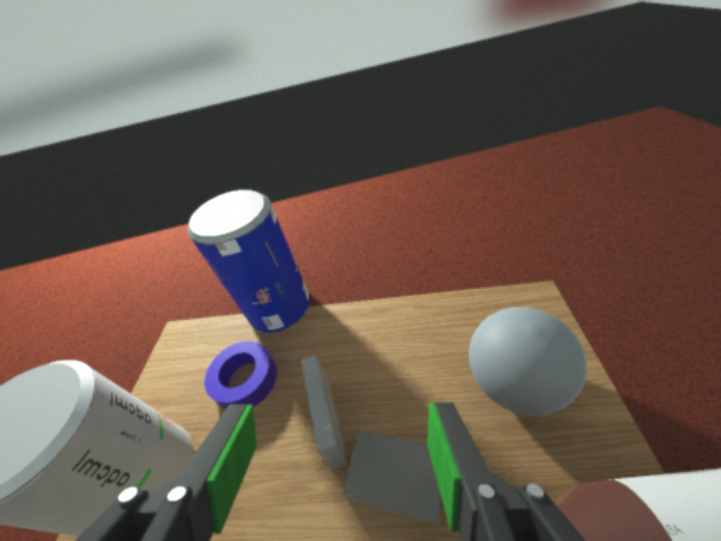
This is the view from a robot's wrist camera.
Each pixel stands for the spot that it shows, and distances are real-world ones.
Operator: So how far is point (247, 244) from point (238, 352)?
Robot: 4.1in.
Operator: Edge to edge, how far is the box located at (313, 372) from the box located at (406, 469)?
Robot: 0.2in.
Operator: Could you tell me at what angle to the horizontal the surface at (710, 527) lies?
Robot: 10 degrees.
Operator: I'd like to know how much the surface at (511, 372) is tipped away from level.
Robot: 50 degrees.
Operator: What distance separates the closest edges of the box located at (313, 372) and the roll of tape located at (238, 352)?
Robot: 1.4in.
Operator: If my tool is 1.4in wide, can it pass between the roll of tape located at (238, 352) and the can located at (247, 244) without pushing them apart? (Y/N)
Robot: N.
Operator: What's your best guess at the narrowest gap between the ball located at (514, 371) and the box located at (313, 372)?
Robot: 3.9in.
